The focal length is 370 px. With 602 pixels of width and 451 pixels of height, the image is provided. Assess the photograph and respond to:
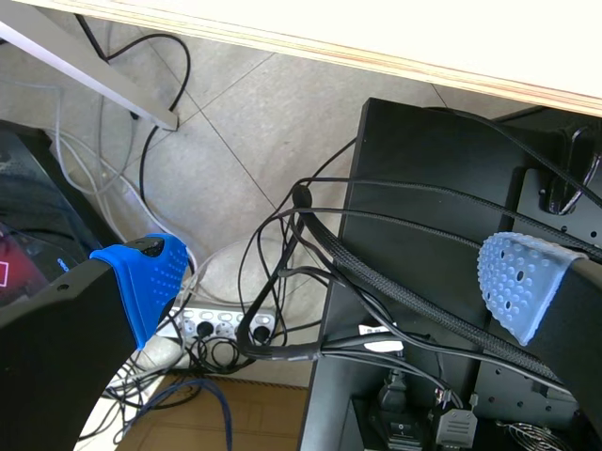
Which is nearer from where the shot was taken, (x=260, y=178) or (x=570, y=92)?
(x=570, y=92)

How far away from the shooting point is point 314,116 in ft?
2.743

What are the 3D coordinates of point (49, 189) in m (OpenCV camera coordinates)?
(-0.512, -0.088, 0.736)

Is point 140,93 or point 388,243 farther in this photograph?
point 140,93

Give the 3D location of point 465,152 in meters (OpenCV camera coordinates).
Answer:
(0.156, -0.078, 0.357)

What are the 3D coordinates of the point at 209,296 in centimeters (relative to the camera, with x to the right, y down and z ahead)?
(-22.5, 15.1, 88.1)

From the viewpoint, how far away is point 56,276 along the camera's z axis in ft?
2.112

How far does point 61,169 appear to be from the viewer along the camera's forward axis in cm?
77.6

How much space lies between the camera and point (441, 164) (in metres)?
0.358

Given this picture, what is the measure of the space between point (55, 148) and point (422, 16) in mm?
921

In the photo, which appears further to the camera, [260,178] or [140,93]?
[260,178]

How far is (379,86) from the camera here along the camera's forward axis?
83.2 centimetres

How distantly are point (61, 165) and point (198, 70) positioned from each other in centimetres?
35.8

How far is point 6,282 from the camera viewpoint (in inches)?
23.88

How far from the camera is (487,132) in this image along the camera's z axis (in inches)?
14.00

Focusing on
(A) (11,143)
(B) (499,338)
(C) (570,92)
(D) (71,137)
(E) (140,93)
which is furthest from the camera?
(D) (71,137)

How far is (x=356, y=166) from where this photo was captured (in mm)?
362

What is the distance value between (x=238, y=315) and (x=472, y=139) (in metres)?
0.663

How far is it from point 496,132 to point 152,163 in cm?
72.1

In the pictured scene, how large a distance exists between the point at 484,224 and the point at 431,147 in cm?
9.4

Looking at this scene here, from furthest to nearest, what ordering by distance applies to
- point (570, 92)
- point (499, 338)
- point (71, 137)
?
point (71, 137) > point (499, 338) > point (570, 92)

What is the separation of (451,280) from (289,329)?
577 millimetres

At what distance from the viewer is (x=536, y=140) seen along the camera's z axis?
0.356m
